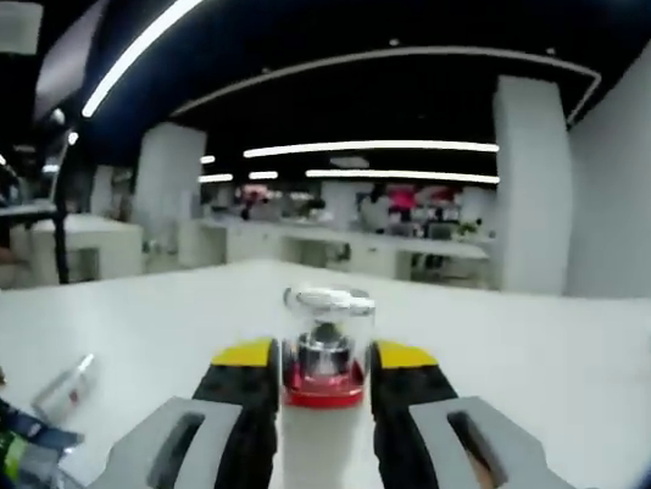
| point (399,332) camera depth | 0.465 m |
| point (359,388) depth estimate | 0.097 m |
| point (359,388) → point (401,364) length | 0.021 m |
